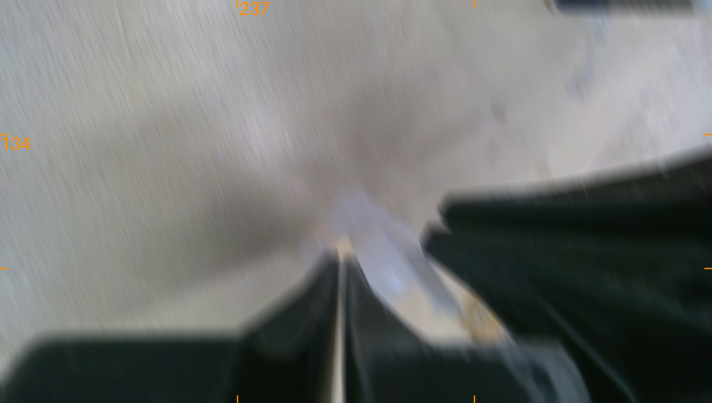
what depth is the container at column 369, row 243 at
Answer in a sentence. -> From the viewpoint of this photo, the container at column 369, row 243 is 16.0 cm away.
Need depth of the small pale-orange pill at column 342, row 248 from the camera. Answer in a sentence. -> The z-distance from the camera to the small pale-orange pill at column 342, row 248 is 16.1 cm.
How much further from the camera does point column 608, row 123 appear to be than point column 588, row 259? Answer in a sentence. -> Along the viewing axis, point column 608, row 123 lies beyond point column 588, row 259 by 17.6 cm.
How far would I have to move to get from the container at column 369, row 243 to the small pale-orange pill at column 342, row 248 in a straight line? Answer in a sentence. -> Between the container at column 369, row 243 and the small pale-orange pill at column 342, row 248, the distance is 1.2 cm.
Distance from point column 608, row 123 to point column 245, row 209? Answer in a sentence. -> Point column 245, row 209 and point column 608, row 123 are 27.9 cm apart.
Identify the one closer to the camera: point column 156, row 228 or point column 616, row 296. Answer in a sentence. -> Of point column 156, row 228 and point column 616, row 296, the shallower in depth is point column 616, row 296.
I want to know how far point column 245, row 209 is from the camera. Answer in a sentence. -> From where the picture was taken, point column 245, row 209 is about 13.9 cm away.
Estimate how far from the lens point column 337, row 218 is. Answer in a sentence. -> Relative to the camera, point column 337, row 218 sits at a depth of 16.2 cm.
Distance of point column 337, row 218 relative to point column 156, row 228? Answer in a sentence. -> From point column 156, row 228 to point column 337, row 218 it is 7.1 cm.
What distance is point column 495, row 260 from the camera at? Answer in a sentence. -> From the viewpoint of this photo, point column 495, row 260 is 12.2 cm away.
